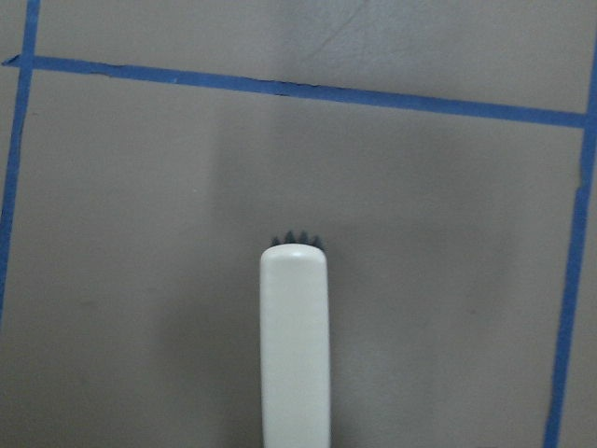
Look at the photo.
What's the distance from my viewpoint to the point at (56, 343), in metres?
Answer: 0.320 metres
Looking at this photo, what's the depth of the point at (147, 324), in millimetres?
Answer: 315 millimetres
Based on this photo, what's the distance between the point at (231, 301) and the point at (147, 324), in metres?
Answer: 0.065 metres
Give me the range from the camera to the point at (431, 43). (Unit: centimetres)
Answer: 29.7 centimetres
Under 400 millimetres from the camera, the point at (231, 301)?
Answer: yes
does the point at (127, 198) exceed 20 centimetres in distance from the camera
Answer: yes
